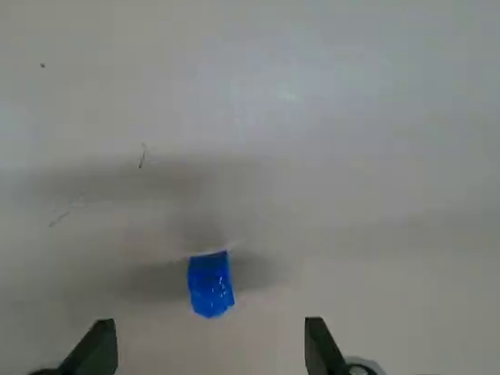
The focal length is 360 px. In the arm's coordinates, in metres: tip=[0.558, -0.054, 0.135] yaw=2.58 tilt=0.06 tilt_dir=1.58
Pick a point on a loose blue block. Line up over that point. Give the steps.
Loose blue block: pixel (210, 284)
Where the gripper would land: (216, 239)
Offset right in the picture ≈ -0.004 m
Offset up in the picture ≈ -0.019 m
Picture right, in the arm's axes = (cos(yaw), sin(yaw)) = (cos(2.58), sin(2.58)) = (-0.846, 0.533)
Picture up, in the arm's axes = (-sin(yaw), cos(yaw)) = (-0.533, -0.846)
Move = offset right × picture right + offset up × picture up = -0.004 × (-0.846, 0.533) + (-0.019) × (-0.533, -0.846) = (0.014, 0.014) m
Goal = tip + move = (0.558, -0.054) + (0.014, 0.014) = (0.572, -0.040) m
Length of the move = √(0.014² + 0.014²) = 0.01980 m
Lined up already (within 0.02 m)? 0.01980 < 0.02, so yes
